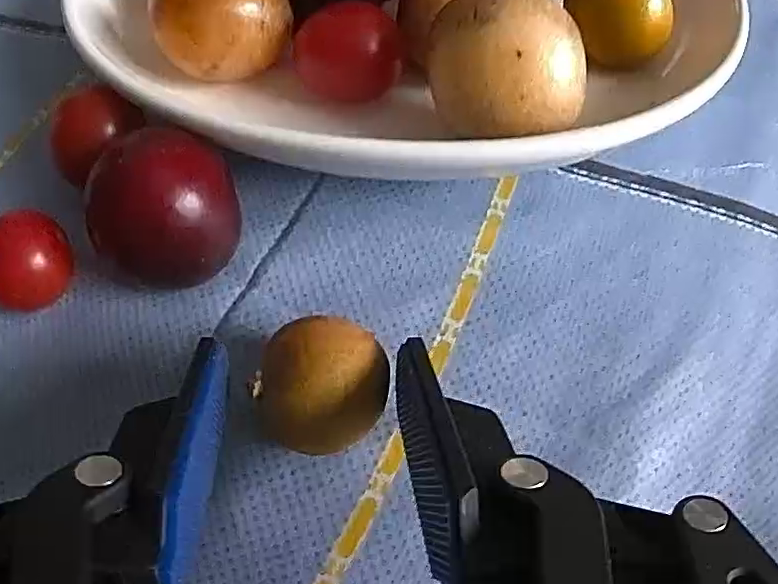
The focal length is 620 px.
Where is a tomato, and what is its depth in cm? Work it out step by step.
Location: (351, 44)
Opposite edges: (293, 52), (403, 52)
Apparent size = 403 − 293 = 110 px
Actual size ≈ 3.2 cm
Depth = focal length × actual size / apparent size = 620 × 3.2 / 110 = 18.0 cm
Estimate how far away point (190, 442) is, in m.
0.087
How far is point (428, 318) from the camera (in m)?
0.147
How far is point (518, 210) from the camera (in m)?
0.164
